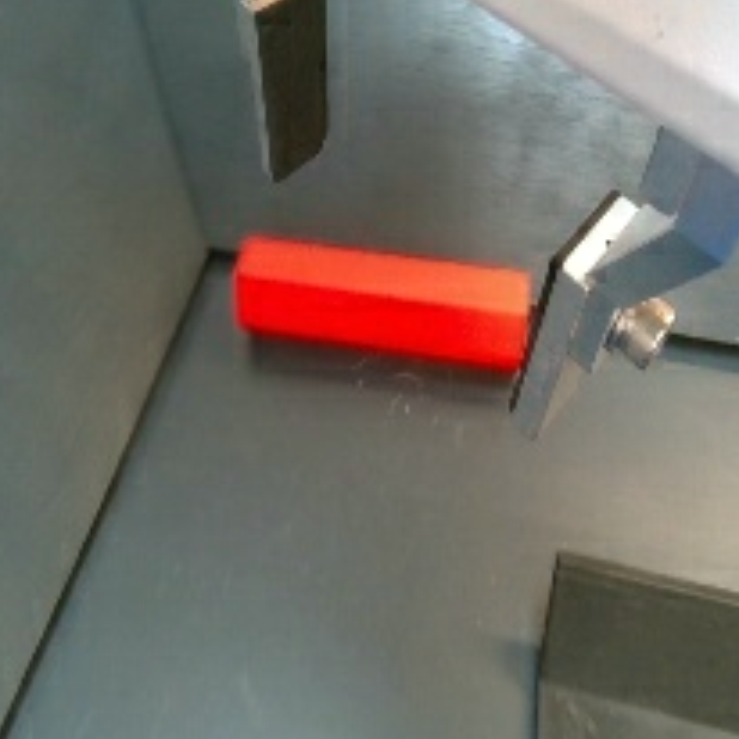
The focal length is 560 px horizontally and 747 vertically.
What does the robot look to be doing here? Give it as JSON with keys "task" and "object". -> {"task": "picking up or positioning a block in a bin", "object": "block"}
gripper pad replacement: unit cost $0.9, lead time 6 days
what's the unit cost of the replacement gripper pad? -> $0.9
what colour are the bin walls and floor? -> dark grey
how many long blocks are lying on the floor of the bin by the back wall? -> just one
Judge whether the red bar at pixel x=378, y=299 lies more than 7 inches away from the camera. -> yep
